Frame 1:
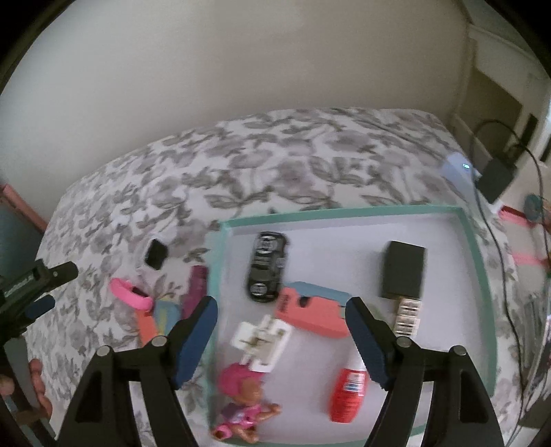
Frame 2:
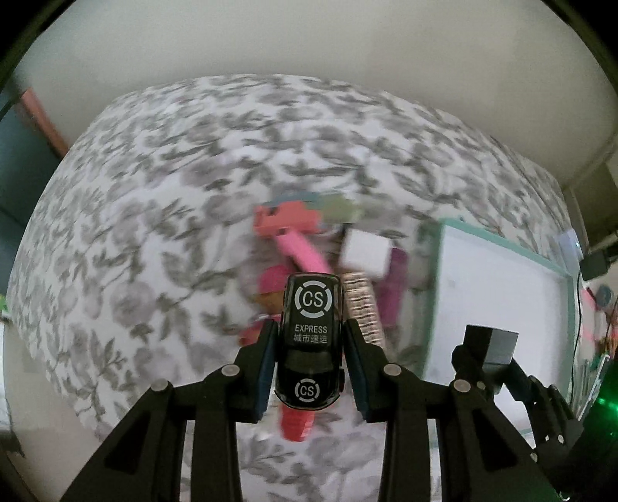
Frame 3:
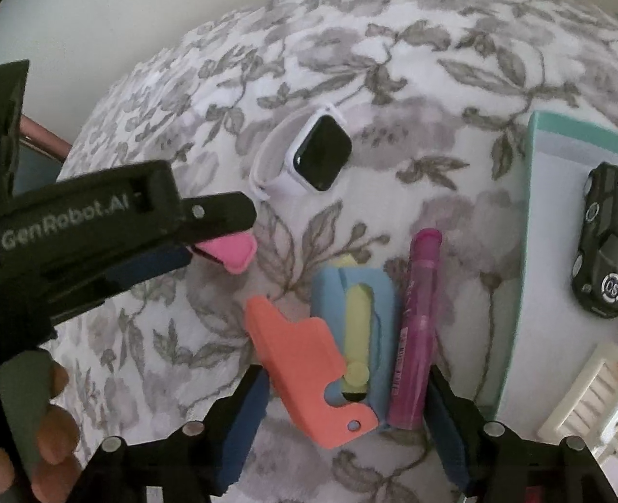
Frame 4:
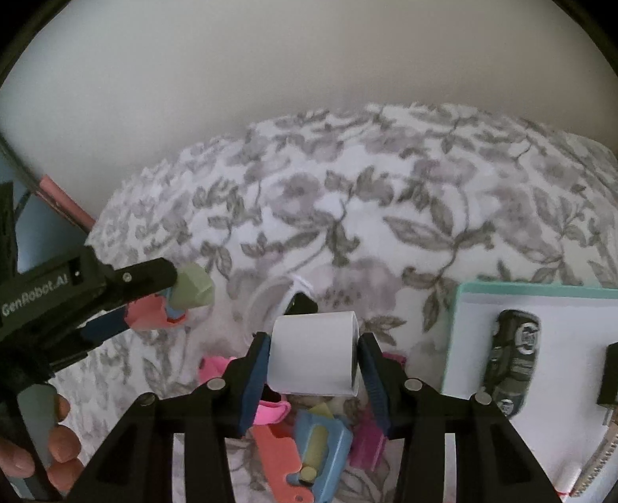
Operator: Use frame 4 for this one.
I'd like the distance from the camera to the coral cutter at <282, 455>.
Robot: 113 mm
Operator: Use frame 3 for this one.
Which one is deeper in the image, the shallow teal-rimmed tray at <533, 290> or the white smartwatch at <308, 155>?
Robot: the white smartwatch
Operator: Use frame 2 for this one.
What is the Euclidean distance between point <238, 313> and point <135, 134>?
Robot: 420 mm
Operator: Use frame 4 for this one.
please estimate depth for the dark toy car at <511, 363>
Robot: 90 mm
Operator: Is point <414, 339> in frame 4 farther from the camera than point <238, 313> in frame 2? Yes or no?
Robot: no
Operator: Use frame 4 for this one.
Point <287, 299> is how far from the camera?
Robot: 158 mm
